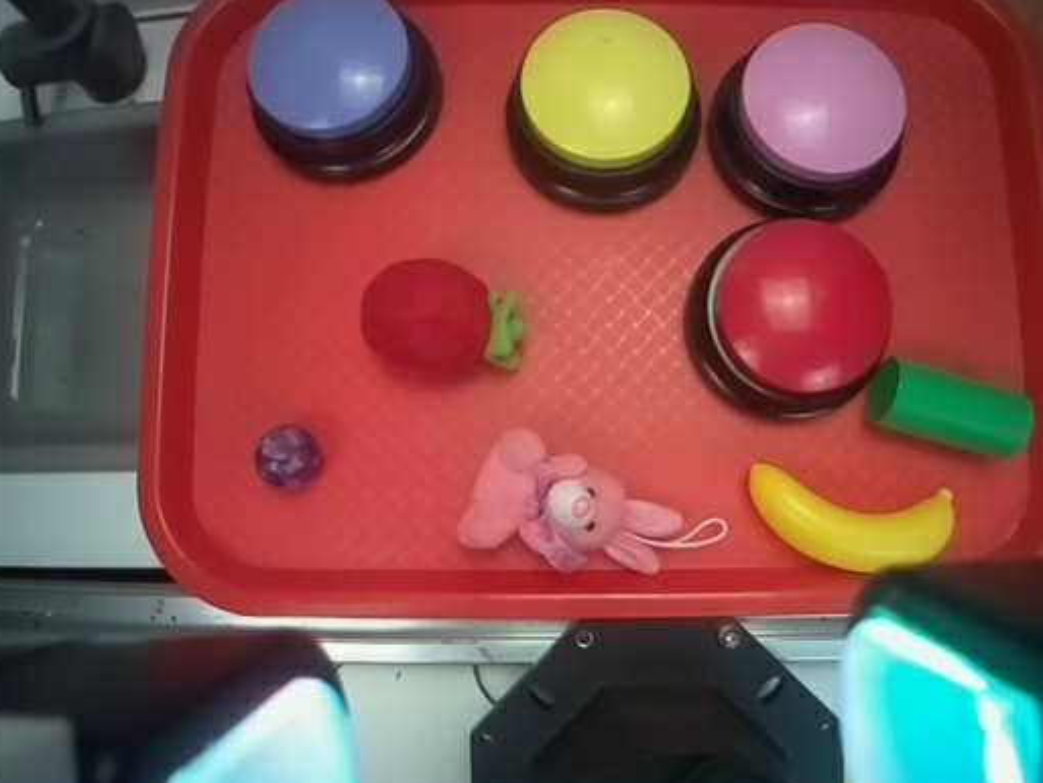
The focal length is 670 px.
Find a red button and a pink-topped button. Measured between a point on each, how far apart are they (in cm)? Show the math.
Red button: at (800, 308), depth: about 25.4 cm
Pink-topped button: at (822, 104), depth: about 26.6 cm
Difference in the image plane: about 8.6 cm
Depth difference = 26.6 - 25.4 = 1.2 cm
Distance = sqrt(difference in the image plane^2 + depth difference^2) = sqrt(8.6^2 + 1.2^2) = 8.7 cm
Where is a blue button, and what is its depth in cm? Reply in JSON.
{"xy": [332, 68], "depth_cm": 26.6}
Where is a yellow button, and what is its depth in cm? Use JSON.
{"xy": [604, 92], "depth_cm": 26.6}
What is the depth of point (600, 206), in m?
0.287
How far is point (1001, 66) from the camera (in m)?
0.301
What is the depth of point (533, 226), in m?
0.292
